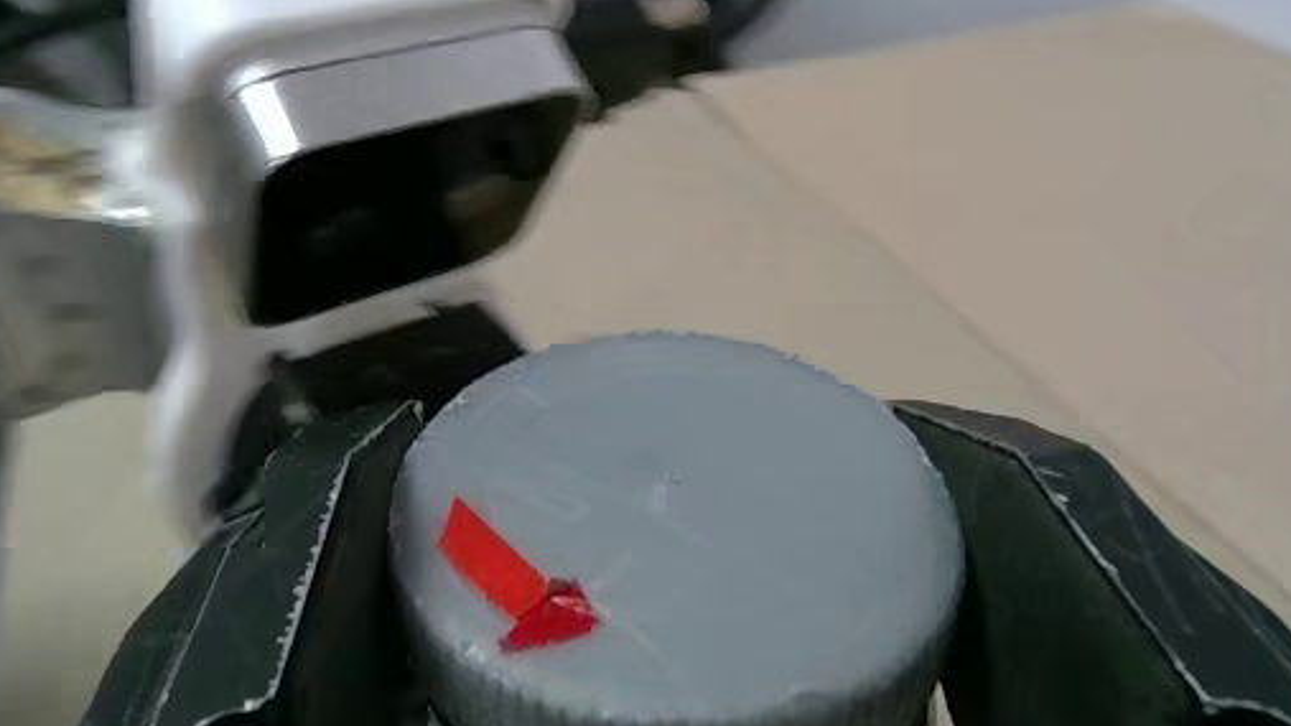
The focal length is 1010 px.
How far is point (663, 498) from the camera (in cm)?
8.3
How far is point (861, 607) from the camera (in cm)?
7.4
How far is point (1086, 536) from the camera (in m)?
0.068
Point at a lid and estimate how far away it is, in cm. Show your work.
Pixel: (673, 559)
Edge pixels: (395, 573), (961, 573)
Size in the image = 961 − 395 = 566 px
Physical size ≈ 4.4 cm
Depth = focal length × physical size ÷ size in the image = 1010 × 4.4 ÷ 566 = 7.9 cm
